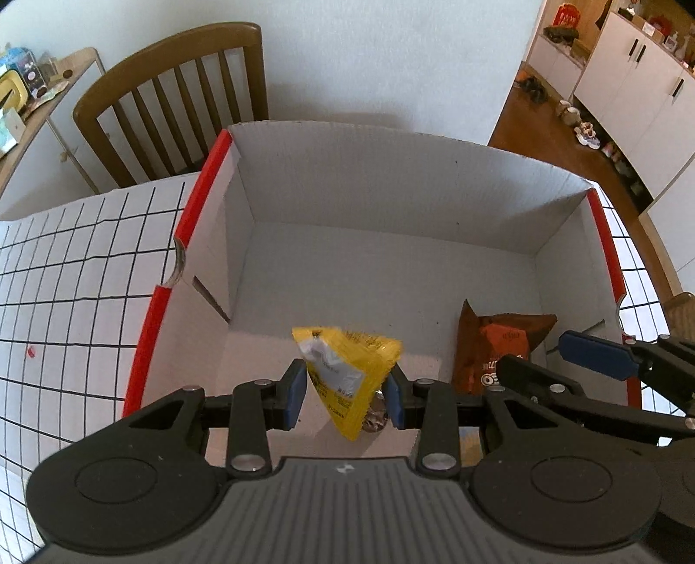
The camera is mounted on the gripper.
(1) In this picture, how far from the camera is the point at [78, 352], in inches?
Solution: around 8.9 inches
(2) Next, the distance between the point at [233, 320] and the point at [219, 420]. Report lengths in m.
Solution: around 0.164 meters
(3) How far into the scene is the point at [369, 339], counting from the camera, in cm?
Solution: around 13.5 centimeters
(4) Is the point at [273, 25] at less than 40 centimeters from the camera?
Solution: no
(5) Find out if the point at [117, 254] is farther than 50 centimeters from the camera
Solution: no
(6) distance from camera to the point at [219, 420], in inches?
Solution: around 3.5 inches
